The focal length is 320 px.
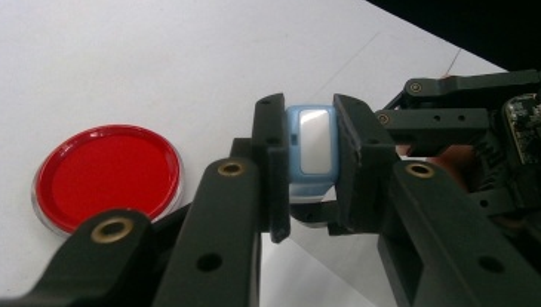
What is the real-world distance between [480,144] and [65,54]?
0.968 feet

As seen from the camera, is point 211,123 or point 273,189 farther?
point 211,123

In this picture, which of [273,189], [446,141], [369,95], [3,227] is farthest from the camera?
[369,95]

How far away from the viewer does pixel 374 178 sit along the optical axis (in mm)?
86

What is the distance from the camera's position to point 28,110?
225mm

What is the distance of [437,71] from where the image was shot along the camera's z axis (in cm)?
34.8

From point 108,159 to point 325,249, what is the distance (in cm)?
14.5

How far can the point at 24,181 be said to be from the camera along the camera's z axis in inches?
7.67

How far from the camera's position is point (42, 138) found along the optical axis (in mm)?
214

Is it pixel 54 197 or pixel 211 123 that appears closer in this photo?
pixel 54 197

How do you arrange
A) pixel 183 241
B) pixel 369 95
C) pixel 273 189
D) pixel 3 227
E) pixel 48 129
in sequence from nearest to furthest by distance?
pixel 183 241 < pixel 273 189 < pixel 3 227 < pixel 48 129 < pixel 369 95

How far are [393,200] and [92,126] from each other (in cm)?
21.5

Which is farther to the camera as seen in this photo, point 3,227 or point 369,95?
point 369,95

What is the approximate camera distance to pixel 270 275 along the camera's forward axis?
18.7 centimetres

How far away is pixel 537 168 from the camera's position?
115 millimetres

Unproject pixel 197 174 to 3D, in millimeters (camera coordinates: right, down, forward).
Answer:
(-48, 14, 219)

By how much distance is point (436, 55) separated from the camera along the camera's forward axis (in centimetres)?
36.5

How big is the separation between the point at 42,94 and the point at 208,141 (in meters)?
0.12

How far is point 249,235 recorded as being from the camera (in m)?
0.06

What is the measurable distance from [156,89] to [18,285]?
0.15 m

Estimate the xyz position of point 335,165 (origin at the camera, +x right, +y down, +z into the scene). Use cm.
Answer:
(2.1, 0.4, 10.2)

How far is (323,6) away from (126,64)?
0.25 meters

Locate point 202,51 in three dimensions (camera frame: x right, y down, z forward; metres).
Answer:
(-0.062, -0.094, 0.298)
